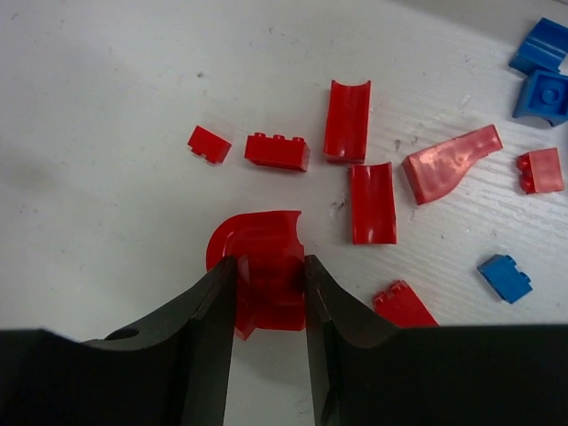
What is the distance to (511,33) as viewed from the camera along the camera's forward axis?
141mm

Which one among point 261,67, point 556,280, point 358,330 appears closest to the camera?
point 358,330

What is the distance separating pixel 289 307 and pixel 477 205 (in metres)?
0.084

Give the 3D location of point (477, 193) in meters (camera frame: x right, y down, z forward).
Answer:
(0.076, -0.008, 0.142)

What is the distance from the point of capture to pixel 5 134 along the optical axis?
0.185 m

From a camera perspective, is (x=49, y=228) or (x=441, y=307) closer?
(x=441, y=307)

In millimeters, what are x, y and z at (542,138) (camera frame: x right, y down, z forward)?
(100, -29, 138)

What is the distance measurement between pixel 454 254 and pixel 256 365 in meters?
0.095

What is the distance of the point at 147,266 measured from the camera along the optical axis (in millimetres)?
168

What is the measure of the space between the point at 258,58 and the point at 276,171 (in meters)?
0.051

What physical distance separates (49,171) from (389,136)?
0.164 m

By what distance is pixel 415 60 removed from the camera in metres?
0.148

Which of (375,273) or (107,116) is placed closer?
(375,273)

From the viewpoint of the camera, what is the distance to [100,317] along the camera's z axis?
0.565 feet

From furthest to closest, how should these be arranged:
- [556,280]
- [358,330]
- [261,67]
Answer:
1. [261,67]
2. [556,280]
3. [358,330]

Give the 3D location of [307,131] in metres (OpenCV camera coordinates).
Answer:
(0.010, -0.035, 0.156)

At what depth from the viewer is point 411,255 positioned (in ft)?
0.479

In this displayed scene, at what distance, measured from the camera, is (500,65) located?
14.2 cm

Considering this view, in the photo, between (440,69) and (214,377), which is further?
(440,69)

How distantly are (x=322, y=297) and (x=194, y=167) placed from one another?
95 mm

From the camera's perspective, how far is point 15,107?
0.185 meters

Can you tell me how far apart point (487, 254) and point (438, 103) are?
63 millimetres

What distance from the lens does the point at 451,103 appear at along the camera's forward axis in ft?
0.475
